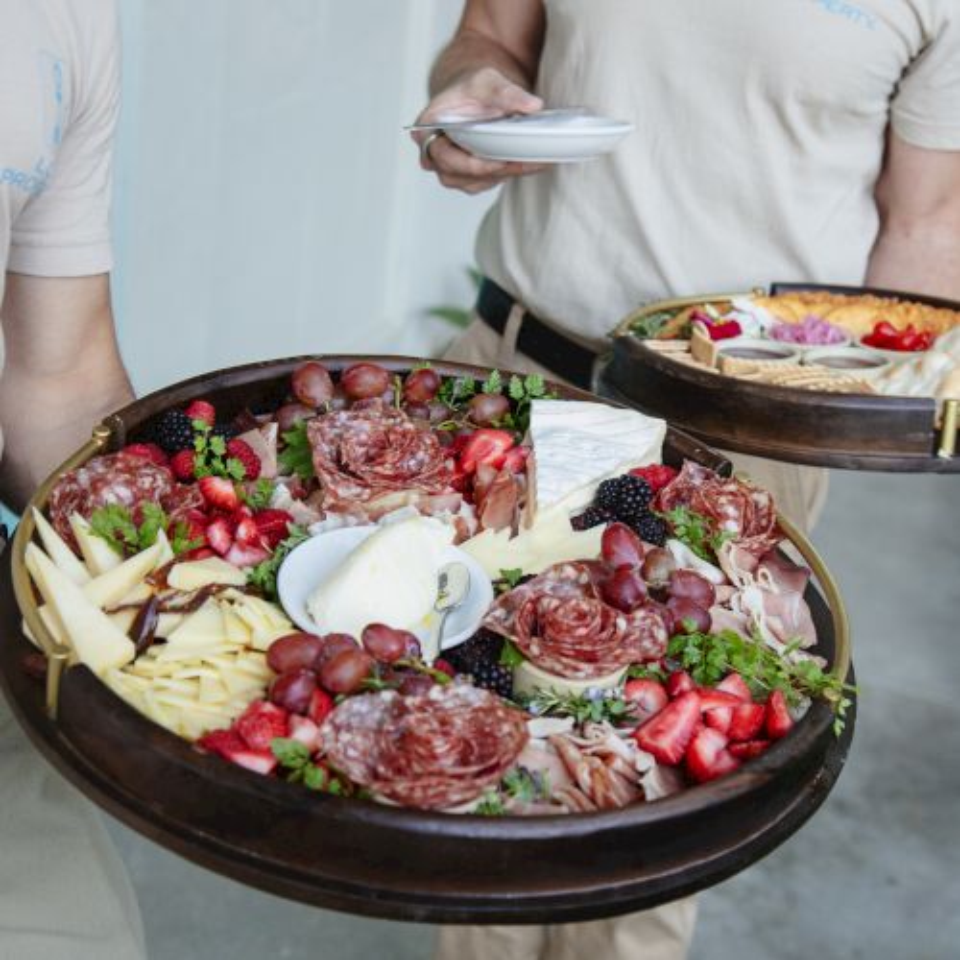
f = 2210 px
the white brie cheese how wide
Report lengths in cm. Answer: Roughly 8.2cm.
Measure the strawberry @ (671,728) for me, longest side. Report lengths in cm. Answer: Roughly 3.6cm.
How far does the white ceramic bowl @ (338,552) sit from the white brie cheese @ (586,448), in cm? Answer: Roughly 19.2cm.
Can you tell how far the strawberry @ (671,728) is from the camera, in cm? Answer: Roughly 109.5cm.
